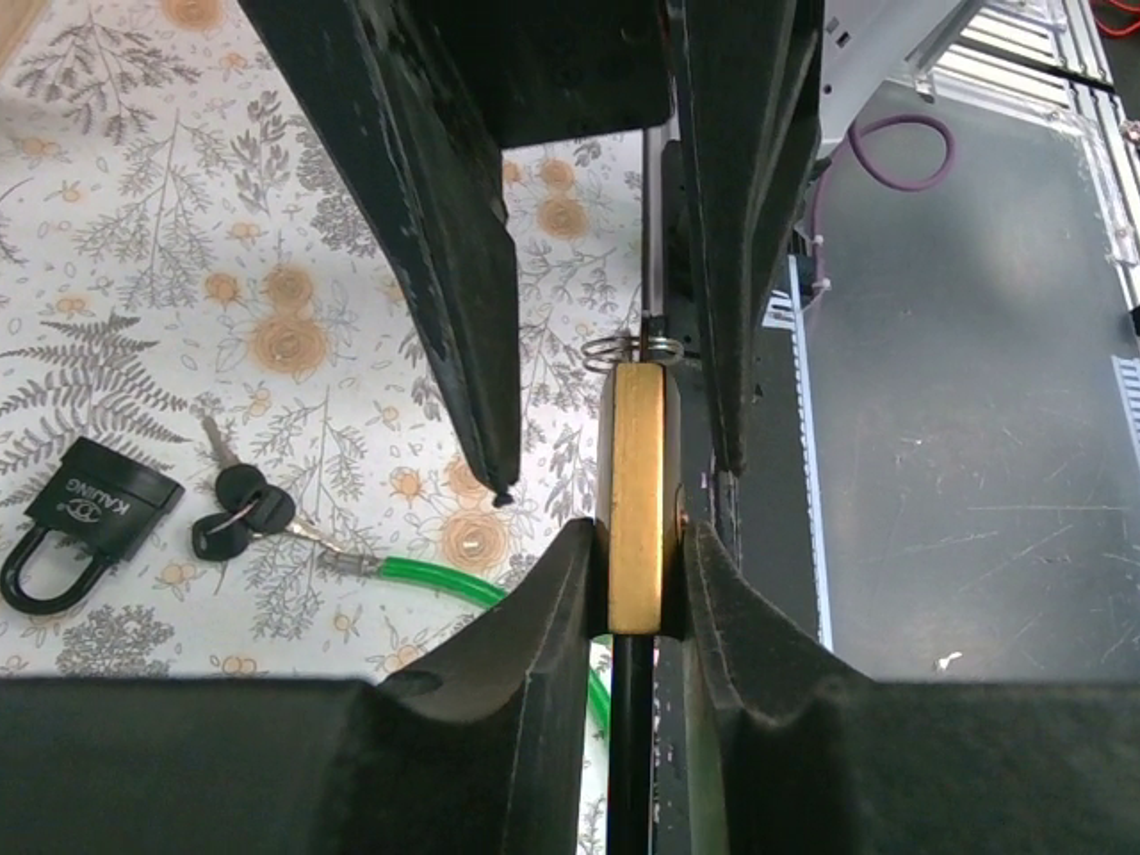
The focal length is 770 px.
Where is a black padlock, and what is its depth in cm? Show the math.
Position in the image: (84, 519)
Endpoints: (32, 501), (119, 562)
Apparent size = sqrt((119 - 32)^2 + (562 - 501)^2) = 106 px
Actual size: about 5.3 cm
Distance from the camera = focal length * actual size / apparent size = 770 * 5.3 / 106 = 38.5 cm
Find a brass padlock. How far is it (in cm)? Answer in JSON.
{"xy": [640, 481], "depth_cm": 12.5}
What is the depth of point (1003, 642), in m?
0.571
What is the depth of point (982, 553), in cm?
59.5
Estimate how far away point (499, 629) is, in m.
0.091
